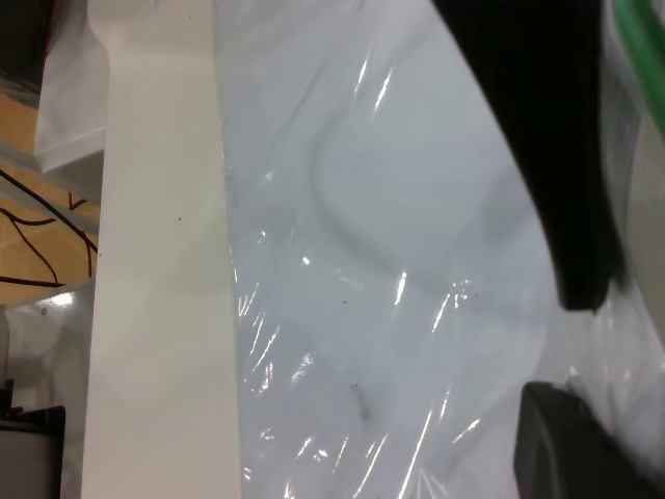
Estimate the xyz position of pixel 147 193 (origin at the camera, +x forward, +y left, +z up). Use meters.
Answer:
(0.327, 0.093, 0.032)

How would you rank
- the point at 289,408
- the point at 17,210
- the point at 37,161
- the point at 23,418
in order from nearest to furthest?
1. the point at 289,408
2. the point at 23,418
3. the point at 37,161
4. the point at 17,210

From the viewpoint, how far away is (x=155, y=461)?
0.906 feet

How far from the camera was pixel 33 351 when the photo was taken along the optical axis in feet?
2.230

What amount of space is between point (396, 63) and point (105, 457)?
218mm

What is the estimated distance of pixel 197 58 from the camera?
0.335m

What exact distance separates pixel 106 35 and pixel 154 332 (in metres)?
0.196

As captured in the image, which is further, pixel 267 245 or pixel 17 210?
pixel 17 210

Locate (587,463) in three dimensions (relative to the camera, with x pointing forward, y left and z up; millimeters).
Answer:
(95, -39, -31)

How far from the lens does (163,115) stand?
33.7 cm

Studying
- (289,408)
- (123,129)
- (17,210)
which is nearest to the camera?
(289,408)

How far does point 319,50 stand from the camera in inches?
11.54

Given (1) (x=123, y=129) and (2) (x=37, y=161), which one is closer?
(1) (x=123, y=129)

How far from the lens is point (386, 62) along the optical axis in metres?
0.271

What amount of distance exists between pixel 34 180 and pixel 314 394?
86.0 centimetres

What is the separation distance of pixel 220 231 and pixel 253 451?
101mm

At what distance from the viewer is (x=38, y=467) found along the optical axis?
1.952 ft

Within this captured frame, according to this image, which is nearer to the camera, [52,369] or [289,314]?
[289,314]

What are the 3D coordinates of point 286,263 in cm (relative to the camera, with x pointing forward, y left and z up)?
(26.9, 1.7, -0.4)

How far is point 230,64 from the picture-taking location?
32.1cm

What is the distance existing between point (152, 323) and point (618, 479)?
0.241 m

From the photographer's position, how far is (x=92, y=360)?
31.3 cm

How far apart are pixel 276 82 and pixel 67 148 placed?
25.52 inches
